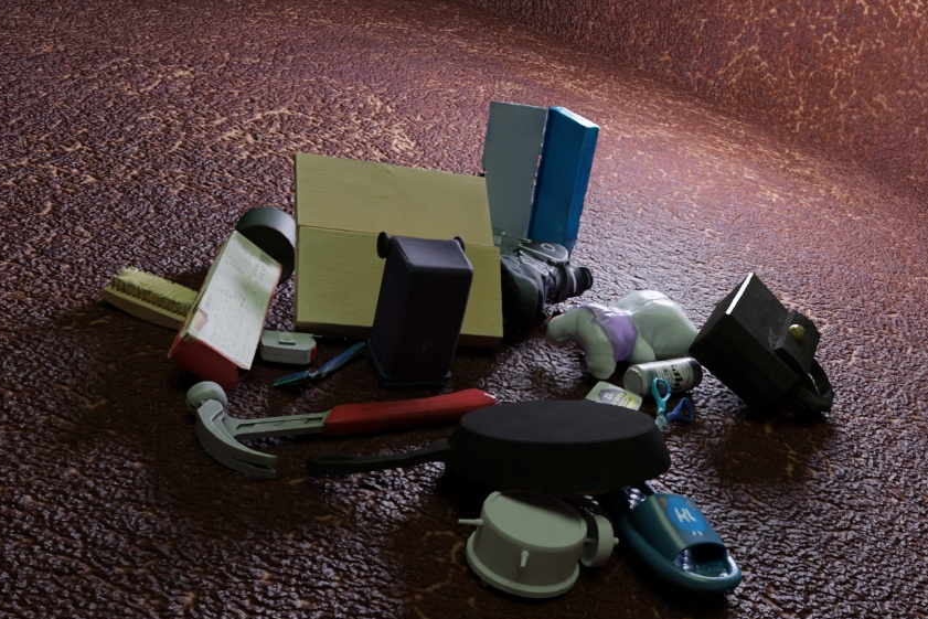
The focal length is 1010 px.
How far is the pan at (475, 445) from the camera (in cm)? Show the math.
Edge pixels: (309, 459), (670, 457)
Real size across the view ≈ 35.6 cm
Size in pixels = √((670 - 309)² + (459 - 457)²) = 361 px
Depth = focal length × real size / size in pixels = 1010 × 35.6 / 361 = 99.6 cm
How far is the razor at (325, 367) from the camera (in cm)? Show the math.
Edge pixels: (273, 386), (366, 345)
Real size across the view ≈ 11.4 cm
Size in pixels = √((366 - 273)² + (386 - 345)²) = 102 px
Depth = focal length × real size / size in pixels = 1010 × 11.4 / 102 = 112.9 cm
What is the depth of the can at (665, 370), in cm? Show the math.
Edge pixels: (623, 382), (702, 372)
Real size across the view ≈ 10.1 cm
Size in pixels = √((702 - 623)² + (382 - 372)²) = 80 px
Depth = focal length × real size / size in pixels = 1010 × 10.1 / 80 = 127.5 cm
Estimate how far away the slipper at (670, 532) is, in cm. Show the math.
Edge pixels: (642, 483), (719, 594)
Real size across the view ≈ 13.3 cm
Size in pixels = √((719 - 642)² + (594 - 483)²) = 135 px
Depth = focal length × real size / size in pixels = 1010 × 13.3 / 135 = 99.5 cm
